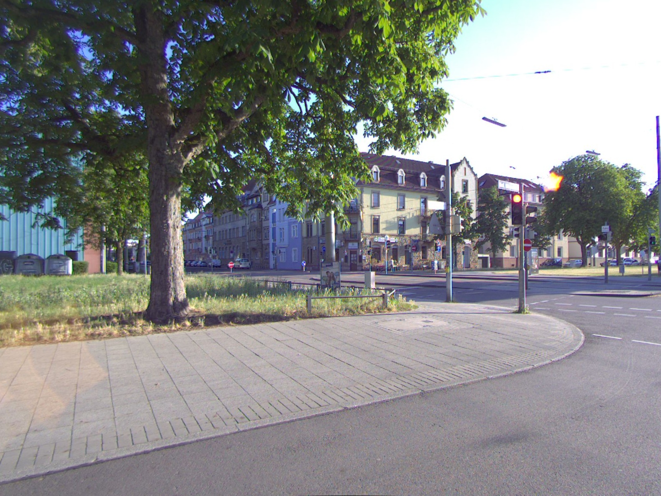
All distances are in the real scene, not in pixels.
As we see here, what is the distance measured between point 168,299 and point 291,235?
61447mm

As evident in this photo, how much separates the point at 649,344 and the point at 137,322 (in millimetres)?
8766

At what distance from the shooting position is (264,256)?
7949 cm

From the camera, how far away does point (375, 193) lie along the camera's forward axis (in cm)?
5703

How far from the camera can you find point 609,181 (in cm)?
5362

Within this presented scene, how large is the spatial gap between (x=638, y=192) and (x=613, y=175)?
505 inches

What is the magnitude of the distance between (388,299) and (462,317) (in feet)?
9.01

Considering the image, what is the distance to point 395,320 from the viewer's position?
8.37m

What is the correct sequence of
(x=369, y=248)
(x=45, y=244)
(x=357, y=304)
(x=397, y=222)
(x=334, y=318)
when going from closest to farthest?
1. (x=334, y=318)
2. (x=357, y=304)
3. (x=45, y=244)
4. (x=369, y=248)
5. (x=397, y=222)

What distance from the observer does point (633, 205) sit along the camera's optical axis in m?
60.8

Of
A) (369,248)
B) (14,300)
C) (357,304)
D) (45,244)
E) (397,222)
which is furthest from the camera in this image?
(397,222)

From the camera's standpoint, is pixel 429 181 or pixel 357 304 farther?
pixel 429 181

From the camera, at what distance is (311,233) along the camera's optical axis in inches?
2489

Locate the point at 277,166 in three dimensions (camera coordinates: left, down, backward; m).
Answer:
(1.59, -2.38, -12.44)

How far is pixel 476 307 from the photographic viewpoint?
10.8 metres

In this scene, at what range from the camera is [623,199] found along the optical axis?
2132 inches

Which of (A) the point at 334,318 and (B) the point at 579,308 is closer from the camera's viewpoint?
(A) the point at 334,318

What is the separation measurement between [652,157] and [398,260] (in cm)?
3345

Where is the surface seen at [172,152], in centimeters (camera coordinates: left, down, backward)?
(298, -174, -789)

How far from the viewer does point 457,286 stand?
18940mm

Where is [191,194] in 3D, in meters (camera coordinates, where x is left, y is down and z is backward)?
(4.10, -1.52, -12.32)

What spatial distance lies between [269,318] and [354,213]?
48017mm

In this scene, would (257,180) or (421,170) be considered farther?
(421,170)
